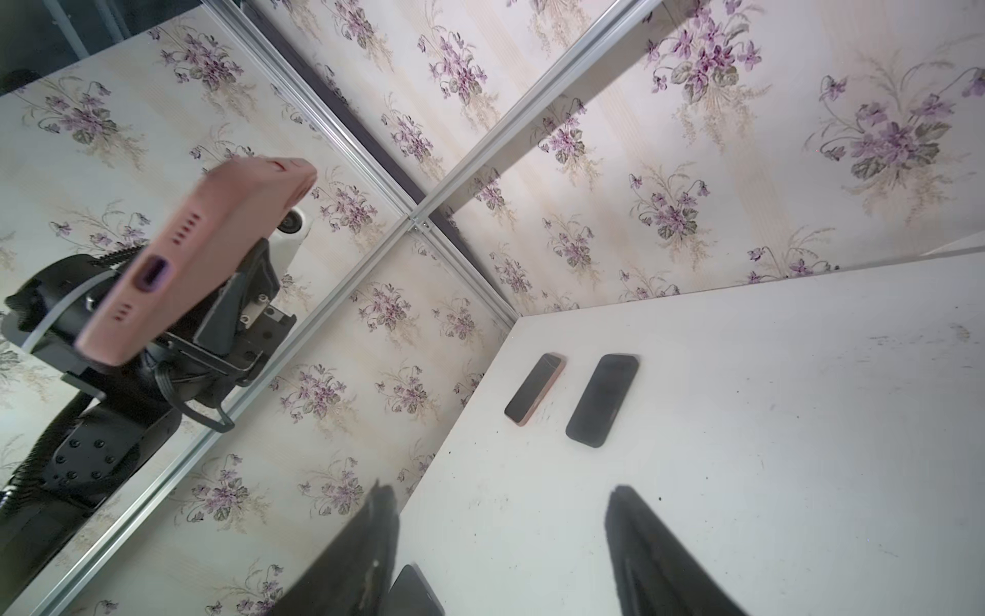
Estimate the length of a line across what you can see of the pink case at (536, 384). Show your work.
Real span ≈ 15.2 cm
Edges: (512, 420), (558, 354)
Span in pixels = √((558 - 512)² + (420 - 354)²) = 80 px
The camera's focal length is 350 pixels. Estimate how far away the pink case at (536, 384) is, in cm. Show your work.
Distance from the camera = focal length × real span / span in pixels = 350 × 15.2 / 80 = 66.5 cm
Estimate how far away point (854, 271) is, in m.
0.415
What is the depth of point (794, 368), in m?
0.388
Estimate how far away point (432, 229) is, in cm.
89.4
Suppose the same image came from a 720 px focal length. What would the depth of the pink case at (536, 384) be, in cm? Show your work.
Distance from the camera = focal length × real span / span in pixels = 720 × 15.2 / 80 = 136.8 cm
